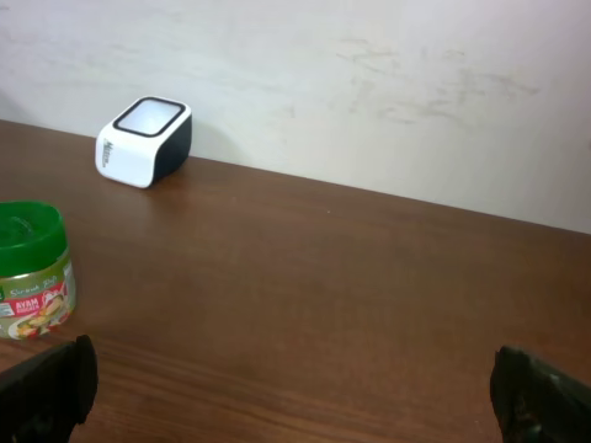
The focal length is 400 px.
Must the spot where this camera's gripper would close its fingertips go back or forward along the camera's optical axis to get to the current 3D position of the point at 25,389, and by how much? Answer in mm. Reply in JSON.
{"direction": "back", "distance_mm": 22}

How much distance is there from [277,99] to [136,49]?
0.727 ft

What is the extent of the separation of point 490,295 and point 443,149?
24.1 cm

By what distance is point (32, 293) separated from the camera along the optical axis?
27.0cm

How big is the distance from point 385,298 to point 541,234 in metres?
0.332

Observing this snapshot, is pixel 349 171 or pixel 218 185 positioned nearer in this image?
pixel 218 185

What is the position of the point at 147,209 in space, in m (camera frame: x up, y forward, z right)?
(0.014, 0.479, -0.180)

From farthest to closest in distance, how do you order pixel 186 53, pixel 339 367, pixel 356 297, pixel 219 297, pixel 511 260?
pixel 186 53 > pixel 511 260 > pixel 356 297 > pixel 219 297 > pixel 339 367

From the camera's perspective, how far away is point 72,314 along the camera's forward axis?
1.043 feet

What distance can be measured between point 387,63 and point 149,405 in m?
0.492

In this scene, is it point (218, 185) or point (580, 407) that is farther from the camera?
point (218, 185)

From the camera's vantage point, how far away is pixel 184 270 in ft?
1.279

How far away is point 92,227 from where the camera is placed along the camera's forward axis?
16.94 inches

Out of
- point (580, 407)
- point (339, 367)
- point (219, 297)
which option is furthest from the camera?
point (219, 297)

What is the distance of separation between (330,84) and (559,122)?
31.8cm

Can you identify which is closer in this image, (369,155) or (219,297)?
(219,297)

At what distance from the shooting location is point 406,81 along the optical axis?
1.811 feet

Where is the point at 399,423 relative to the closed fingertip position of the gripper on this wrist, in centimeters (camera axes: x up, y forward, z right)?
(-10.8, 18.7, 7.6)

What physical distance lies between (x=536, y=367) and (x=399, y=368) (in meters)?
0.265

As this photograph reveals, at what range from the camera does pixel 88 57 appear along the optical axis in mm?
592

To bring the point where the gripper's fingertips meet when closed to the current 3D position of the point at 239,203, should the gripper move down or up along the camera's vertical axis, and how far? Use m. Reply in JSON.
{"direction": "up", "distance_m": 0.058}

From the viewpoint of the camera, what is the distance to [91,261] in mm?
379

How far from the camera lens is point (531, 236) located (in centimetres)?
58.2

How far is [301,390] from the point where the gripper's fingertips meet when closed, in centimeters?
21.7

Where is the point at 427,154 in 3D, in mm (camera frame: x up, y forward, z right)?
(99, 596, 195)

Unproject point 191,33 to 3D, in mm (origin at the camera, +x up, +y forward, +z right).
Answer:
(266, 558, -148)

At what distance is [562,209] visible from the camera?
610 millimetres
